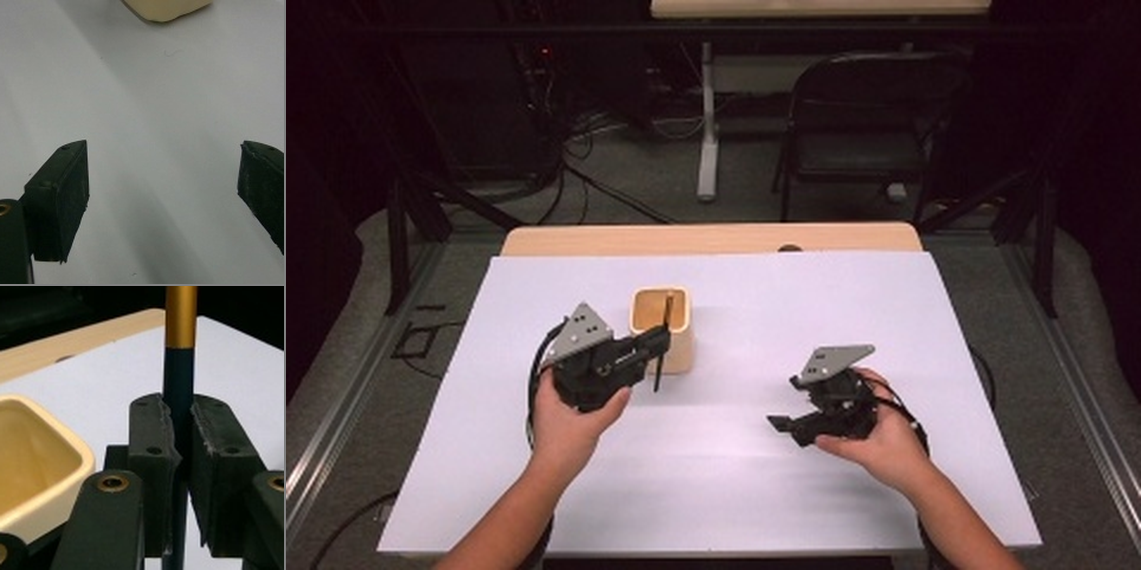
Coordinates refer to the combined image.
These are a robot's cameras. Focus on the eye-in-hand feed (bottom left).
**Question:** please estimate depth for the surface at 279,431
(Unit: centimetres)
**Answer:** 40 cm.

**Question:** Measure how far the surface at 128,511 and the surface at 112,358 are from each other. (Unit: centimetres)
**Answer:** 43 cm.

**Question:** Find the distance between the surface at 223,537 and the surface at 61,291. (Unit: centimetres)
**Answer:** 132 cm.

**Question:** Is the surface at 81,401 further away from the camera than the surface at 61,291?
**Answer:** No.

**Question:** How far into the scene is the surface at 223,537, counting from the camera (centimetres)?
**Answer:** 8 cm.

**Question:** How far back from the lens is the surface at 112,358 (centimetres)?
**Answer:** 48 cm.

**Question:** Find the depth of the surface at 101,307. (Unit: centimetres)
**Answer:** 146 cm.

